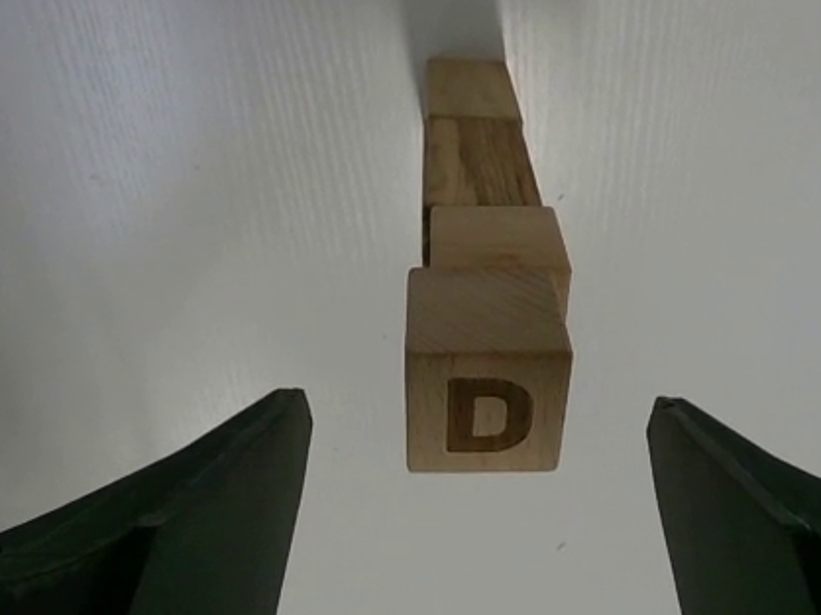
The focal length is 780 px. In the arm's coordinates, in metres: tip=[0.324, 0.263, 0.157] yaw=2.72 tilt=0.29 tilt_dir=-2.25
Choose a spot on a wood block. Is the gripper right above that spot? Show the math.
Wood block: pixel (488, 356)
Spot straight below the gripper: (473, 410)
Offset right in the image: about 0.002 m
Offset up in the image: about 0.017 m
Image right, in the arm's axes = (cos(yaw), sin(yaw)) = (cos(2.72), sin(2.72)) = (-0.912, 0.409)
Image up, in the arm's axes = (-sin(yaw), cos(yaw)) = (-0.409, -0.912)
Move = offset right * image right + offset up * image up = 0.002 * (-0.912, 0.409) + 0.017 * (-0.409, -0.912) = (-0.009, -0.015) m
Goal = tip + move = (0.324, 0.263) + (-0.009, -0.015) = (0.315, 0.248) m
Length of the move = sqrt((-0.009)^2 + (-0.015)^2) = 0.017 m
Lined up (within 0.02 m)? 0.017 < 0.02, so yes
